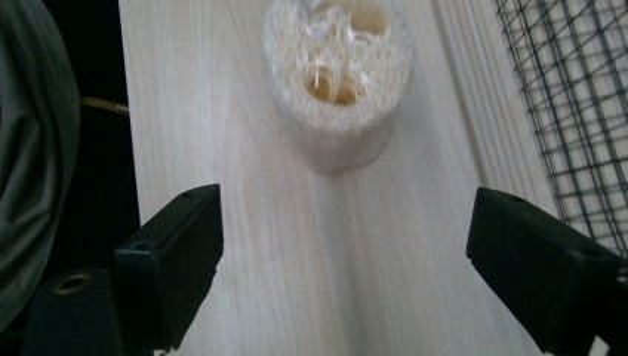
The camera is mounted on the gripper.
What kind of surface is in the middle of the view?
It is a pale surface with a wood-grain look.
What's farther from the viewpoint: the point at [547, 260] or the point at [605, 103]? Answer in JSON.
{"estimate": "point at [605, 103]"}
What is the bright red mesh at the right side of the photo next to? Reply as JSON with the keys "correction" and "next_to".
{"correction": "the mesh is black, not bright red", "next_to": "a pale wood-grain surface"}
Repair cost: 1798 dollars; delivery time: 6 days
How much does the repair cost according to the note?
The repair costs 1798 dollars.
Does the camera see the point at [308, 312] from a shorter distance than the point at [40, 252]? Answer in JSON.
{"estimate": true}
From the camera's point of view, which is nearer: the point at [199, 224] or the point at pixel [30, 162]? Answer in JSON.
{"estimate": "point at [199, 224]"}
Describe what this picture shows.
A pale, rough-textured cylinder with holes in its end, wrapped in clear plastic, is on a light wood-grain surface between two black gripper fingers, with black mesh on the right and dark greyish-green cloth on the left.
